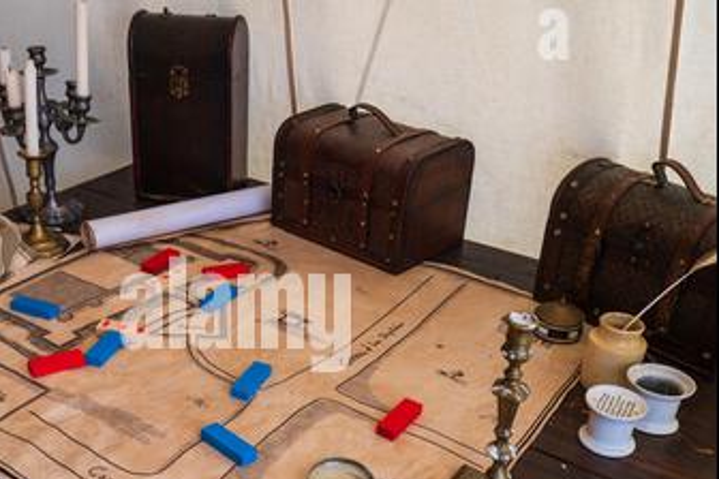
**Question:** What distance separates the white candle at (31, 110) from the camera (cm)?
**Answer:** 195 cm

**Question:** Which is larger in absolute terms, the dark wooden box at (371, 184) or the white candle at (31, 110)?
**Answer:** the dark wooden box

**Question:** What is the distance between the camera and the dark wooden box at (371, 184) (cm)?
**Answer:** 191 cm

